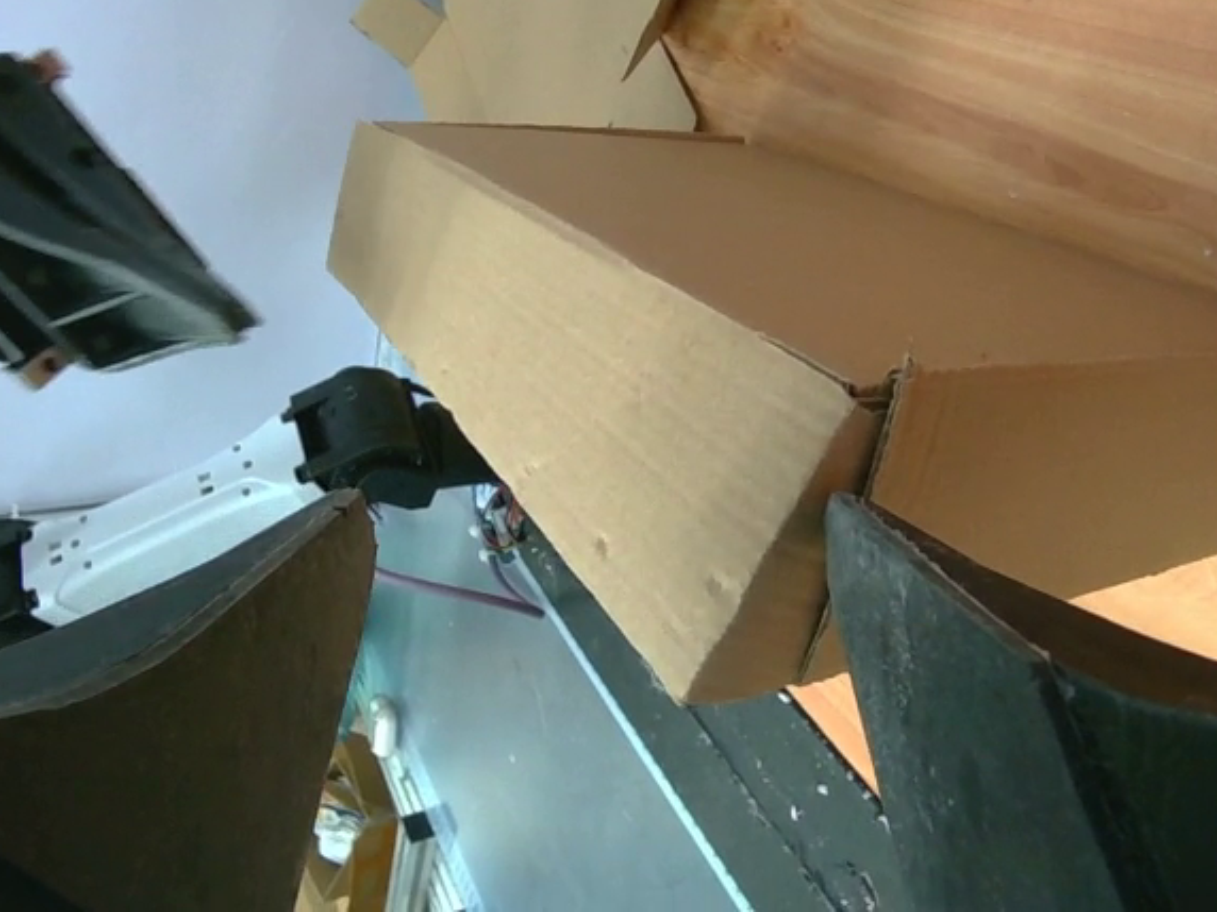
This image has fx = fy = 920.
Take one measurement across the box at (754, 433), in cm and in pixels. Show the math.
Physical size ≈ 24.6 cm
Opposite edges: (365, 307), (1168, 567)
Size in the image = sqrt((1168 - 365)^2 + (567 - 307)^2) = 844 px
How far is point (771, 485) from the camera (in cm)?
15.1
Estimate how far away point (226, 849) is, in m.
0.088
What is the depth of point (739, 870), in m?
0.472
